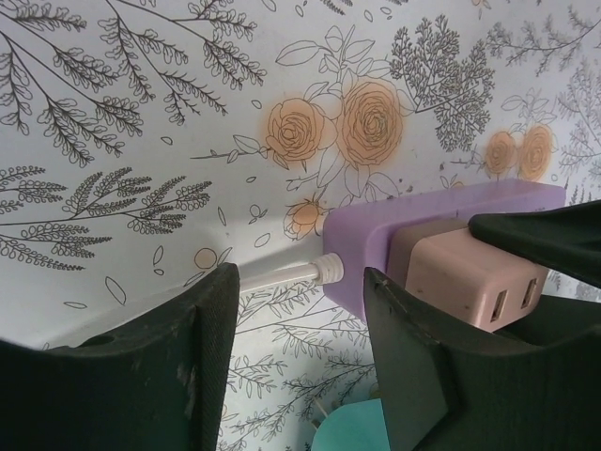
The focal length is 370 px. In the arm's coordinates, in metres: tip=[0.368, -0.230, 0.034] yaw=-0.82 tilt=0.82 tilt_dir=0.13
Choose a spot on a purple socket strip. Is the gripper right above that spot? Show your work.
Purple socket strip: at (358, 230)
Going straight down, the gripper lands at: (275, 258)
Gap right in the image ≈ 0.027 m
Gap up in the image ≈ 0.014 m
Image right, in the arm's axes = (cos(yaw), sin(yaw)) = (cos(-0.82), sin(-0.82)) = (0.682, -0.731)
Image up, in the arm's axes = (-sin(yaw), cos(yaw)) = (0.731, 0.682)
Move = gap right * image right + gap up * image up = 0.027 * (0.682, -0.731) + 0.014 * (0.731, 0.682) = (0.029, -0.010) m
Goal = tip + move = (0.368, -0.230) + (0.029, -0.010) = (0.397, -0.240) m
Distance to move = sqrt(0.029^2 + (-0.010)^2) = 0.031 m
Lined up (within 0.02 m)? 0.031 >= 0.02, so no
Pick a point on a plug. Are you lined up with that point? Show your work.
Plug: at (485, 286)
Going straight down, the gripper lands at: (275, 258)
Gap right in the image ≈ 0.037 m
Gap up in the image ≈ 0.005 m (measured parallel to the ground, though from here the point appears below the landing spot)
Image right, in the arm's axes = (cos(yaw), sin(yaw)) = (cos(-0.82), sin(-0.82)) = (0.682, -0.731)
Image up, in the arm's axes = (-sin(yaw), cos(yaw)) = (0.731, 0.682)
Move = gap right * image right + gap up * image up = 0.037 * (0.682, -0.731) + 0.005 * (0.731, 0.682) = (0.029, -0.024) m
Goal = tip + move = (0.368, -0.230) + (0.029, -0.024) = (0.397, -0.254) m
Distance to move = sqrt(0.029^2 + (-0.024)^2) = 0.038 m
Lined up (within 0.02 m)? 0.038 >= 0.02, so no
